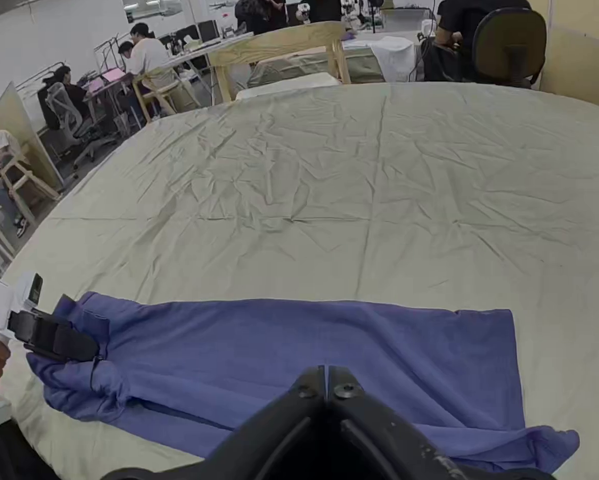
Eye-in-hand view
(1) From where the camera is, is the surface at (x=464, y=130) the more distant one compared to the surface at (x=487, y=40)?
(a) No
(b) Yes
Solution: a
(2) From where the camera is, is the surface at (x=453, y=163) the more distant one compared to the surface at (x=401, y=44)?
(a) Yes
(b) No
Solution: b
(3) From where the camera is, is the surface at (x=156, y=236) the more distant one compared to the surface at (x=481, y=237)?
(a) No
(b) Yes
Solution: b
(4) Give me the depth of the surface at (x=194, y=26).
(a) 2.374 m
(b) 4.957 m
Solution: b
